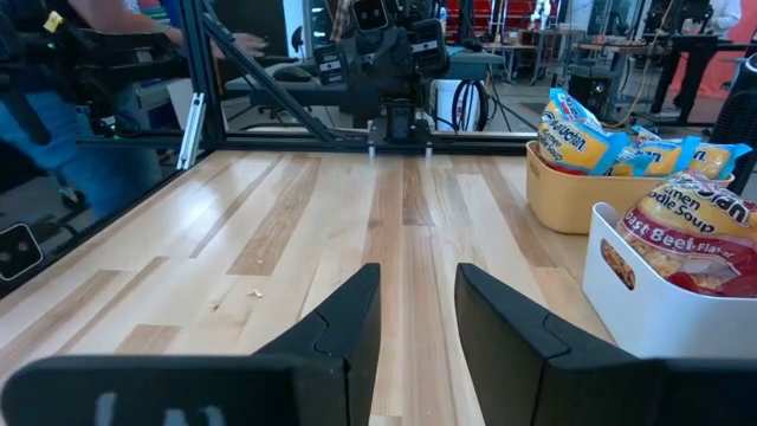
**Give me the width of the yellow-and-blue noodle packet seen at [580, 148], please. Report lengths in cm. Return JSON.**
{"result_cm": 7.6}

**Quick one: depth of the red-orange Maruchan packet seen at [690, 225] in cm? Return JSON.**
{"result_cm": 27.4}

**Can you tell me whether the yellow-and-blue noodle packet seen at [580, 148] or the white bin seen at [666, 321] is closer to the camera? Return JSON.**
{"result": "white bin"}

